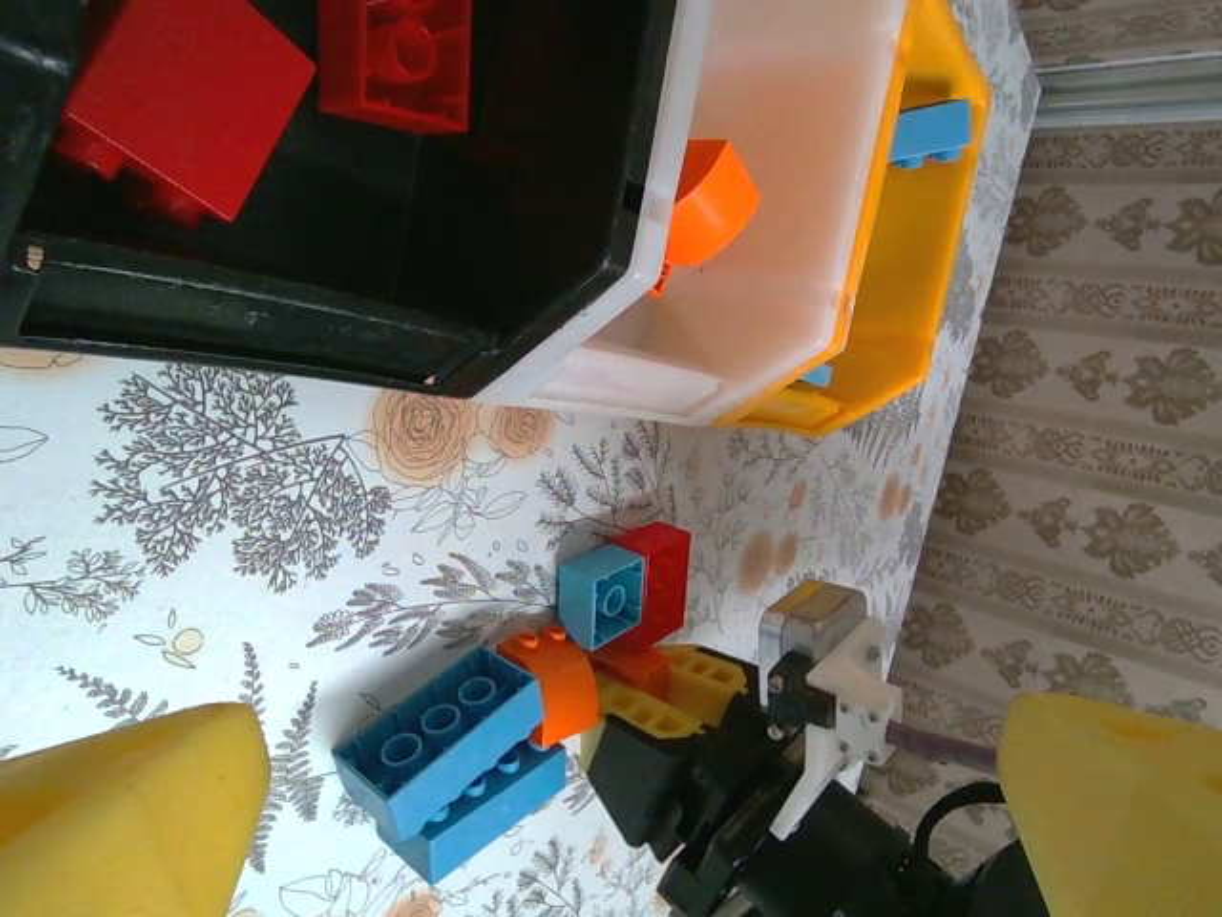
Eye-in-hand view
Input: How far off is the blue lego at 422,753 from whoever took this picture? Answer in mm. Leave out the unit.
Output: 240
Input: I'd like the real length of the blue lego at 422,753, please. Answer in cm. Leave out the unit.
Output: 6.8
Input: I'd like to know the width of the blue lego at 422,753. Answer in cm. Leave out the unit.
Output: 3.7
